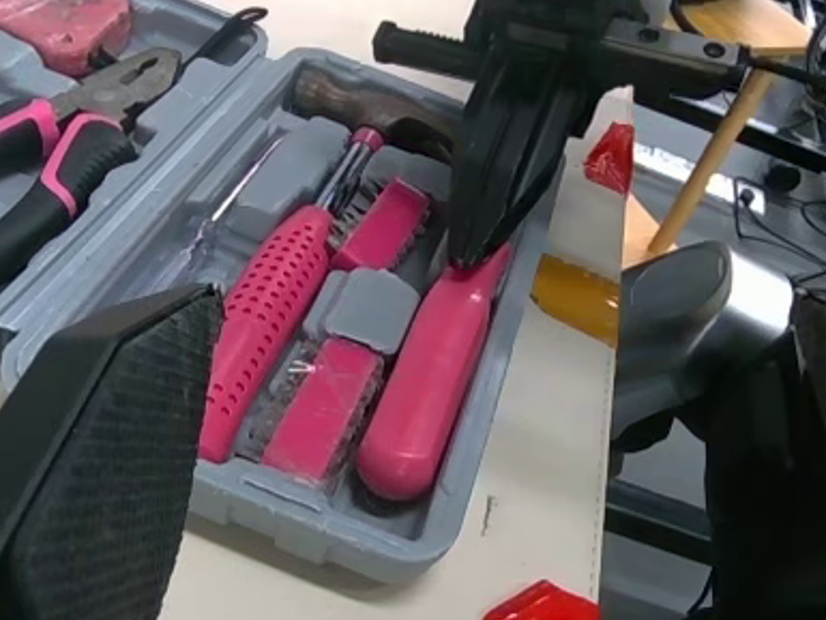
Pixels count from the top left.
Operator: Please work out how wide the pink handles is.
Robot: 2.2 centimeters
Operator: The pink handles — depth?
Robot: 23.7 centimeters
